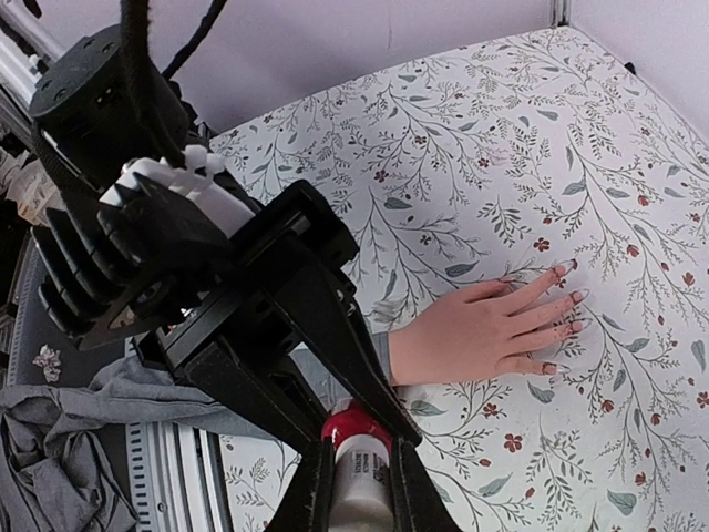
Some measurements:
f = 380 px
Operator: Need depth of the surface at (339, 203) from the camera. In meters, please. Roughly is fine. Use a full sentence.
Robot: In camera coordinates, the surface at (339, 203) has a depth of 0.45 meters.
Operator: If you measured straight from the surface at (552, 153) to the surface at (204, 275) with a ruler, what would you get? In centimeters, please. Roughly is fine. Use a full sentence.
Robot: The vector from the surface at (552, 153) to the surface at (204, 275) has a length of 44 centimeters.
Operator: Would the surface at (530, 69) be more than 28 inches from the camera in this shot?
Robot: No
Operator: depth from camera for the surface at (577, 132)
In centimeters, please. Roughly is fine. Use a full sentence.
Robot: In this image, the depth of the surface at (577, 132) is roughly 41 centimeters.
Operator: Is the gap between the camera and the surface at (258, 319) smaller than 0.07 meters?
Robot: No
